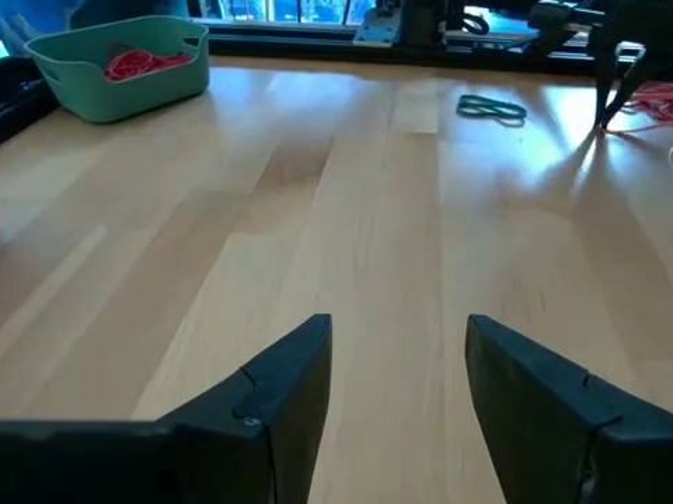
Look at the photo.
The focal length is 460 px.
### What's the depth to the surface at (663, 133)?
About 408 millimetres.

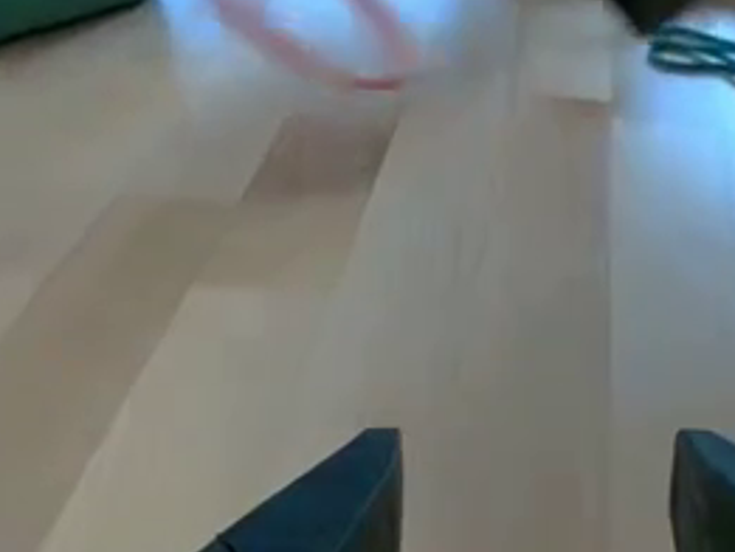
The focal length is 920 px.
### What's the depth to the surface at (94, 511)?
About 233 millimetres.

